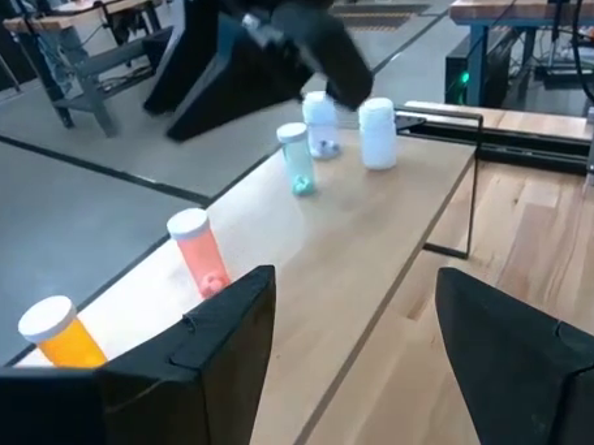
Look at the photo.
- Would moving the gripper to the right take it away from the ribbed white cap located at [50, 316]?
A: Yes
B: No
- A
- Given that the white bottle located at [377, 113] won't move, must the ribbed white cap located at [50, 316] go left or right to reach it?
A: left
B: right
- B
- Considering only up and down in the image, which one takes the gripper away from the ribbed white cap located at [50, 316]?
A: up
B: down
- A
